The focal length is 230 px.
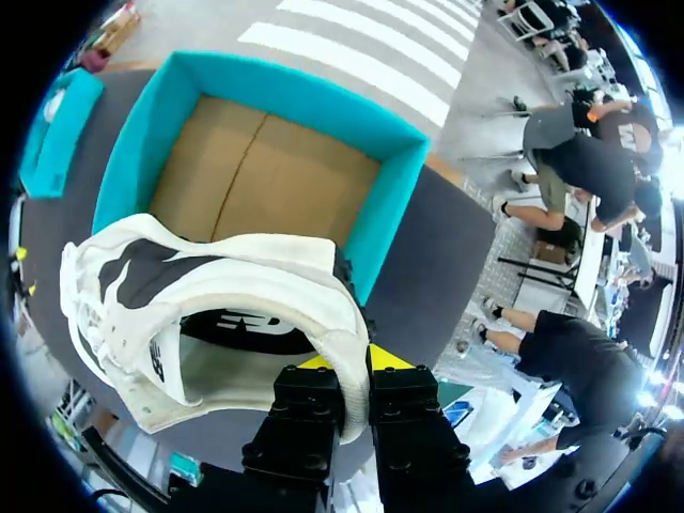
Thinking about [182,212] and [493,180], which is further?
[493,180]

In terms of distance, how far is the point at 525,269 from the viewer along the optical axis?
1.630m

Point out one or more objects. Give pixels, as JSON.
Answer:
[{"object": "white shoe", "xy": [215, 310]}]

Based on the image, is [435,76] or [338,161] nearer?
[338,161]

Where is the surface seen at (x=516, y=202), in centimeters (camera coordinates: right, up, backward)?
(134.5, 51.0, -150.3)

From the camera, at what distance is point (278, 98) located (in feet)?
0.763

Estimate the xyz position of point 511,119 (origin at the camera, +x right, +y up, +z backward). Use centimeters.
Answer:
(139.1, 129.8, -135.8)

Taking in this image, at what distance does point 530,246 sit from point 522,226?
25.7 centimetres

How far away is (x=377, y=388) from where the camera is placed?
0.244 feet

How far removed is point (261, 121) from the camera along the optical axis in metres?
0.283

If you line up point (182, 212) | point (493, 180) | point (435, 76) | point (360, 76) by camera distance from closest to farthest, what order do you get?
point (182, 212) → point (360, 76) → point (435, 76) → point (493, 180)

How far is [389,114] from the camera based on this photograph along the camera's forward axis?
20.9cm

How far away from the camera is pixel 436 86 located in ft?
3.728

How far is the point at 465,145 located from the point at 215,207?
1577mm

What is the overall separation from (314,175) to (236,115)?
17.5 centimetres

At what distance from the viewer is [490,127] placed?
4.316 ft

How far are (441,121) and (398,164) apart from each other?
1.257 meters

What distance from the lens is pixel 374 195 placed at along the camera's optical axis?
0.328m
